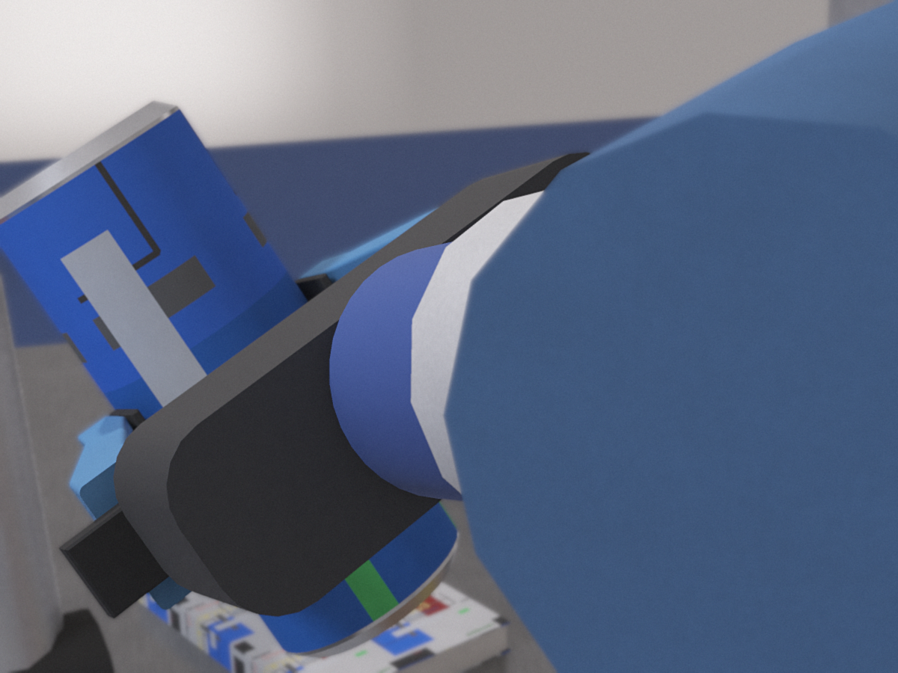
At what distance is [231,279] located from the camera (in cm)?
37.8

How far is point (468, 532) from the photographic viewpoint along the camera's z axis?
1.144 metres

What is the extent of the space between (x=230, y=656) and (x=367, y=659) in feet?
0.280

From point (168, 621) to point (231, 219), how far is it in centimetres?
69.3

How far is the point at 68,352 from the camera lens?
151.5cm

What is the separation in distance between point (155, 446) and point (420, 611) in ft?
2.402

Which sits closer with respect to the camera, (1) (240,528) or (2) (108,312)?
(1) (240,528)

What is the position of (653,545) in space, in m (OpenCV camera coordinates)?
(0.020, 0.021, 0.165)

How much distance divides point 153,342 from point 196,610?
66.3cm

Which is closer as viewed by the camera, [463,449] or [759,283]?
[759,283]

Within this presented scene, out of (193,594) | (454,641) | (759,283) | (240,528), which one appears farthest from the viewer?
(193,594)

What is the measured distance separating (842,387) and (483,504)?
4.1cm

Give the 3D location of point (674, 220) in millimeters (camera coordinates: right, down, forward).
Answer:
(21, -11, 153)

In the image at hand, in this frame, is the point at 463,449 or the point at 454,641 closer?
the point at 463,449

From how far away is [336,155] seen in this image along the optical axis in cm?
498.4

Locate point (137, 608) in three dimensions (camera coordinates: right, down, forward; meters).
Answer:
(-0.199, 0.174, 1.056)

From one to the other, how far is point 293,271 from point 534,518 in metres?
3.739

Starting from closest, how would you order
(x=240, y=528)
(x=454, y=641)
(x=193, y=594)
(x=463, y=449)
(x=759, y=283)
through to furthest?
1. (x=759, y=283)
2. (x=463, y=449)
3. (x=240, y=528)
4. (x=454, y=641)
5. (x=193, y=594)

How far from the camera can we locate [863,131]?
0.142 meters

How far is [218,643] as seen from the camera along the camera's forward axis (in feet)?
3.230

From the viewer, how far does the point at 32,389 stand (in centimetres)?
142.8

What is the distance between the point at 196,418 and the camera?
0.918 ft

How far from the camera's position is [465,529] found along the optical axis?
114.9 centimetres
